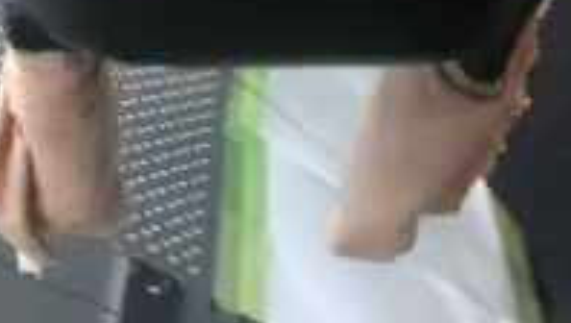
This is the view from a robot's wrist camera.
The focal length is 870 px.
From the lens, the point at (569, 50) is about 111 centimeters away.
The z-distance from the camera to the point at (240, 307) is 73 centimeters.
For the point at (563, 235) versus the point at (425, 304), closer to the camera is the point at (425, 304).
